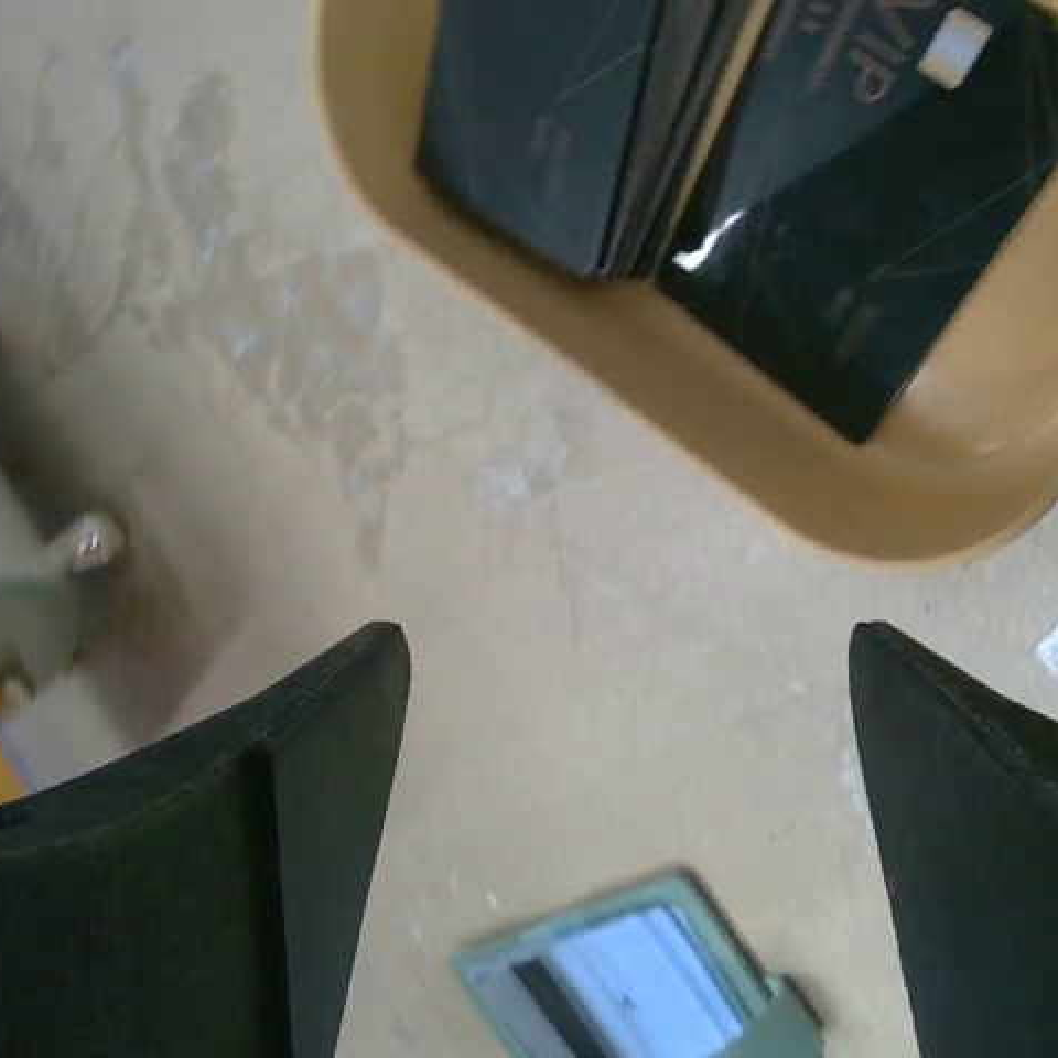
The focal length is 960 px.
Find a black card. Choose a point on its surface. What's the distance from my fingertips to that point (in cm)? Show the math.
Where the fingertips would meet: at (626, 643), depth ≈ 15.0 cm
Black card: at (876, 170), depth ≈ 18.7 cm
Forward = object depth − fingertip depth = 18.7 − 15.0 = 3.7 cm
Right of the fingertips ≈ 4.8 cm
Down from the fingertips ≈ -8.9 cm
Distance = √(forward² + right² + down²) = √(3.7² + 4.8² + (-8.9)²) = 10.8 cm
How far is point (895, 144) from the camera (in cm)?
18.3
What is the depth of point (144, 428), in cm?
41.4
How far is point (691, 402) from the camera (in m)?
0.207
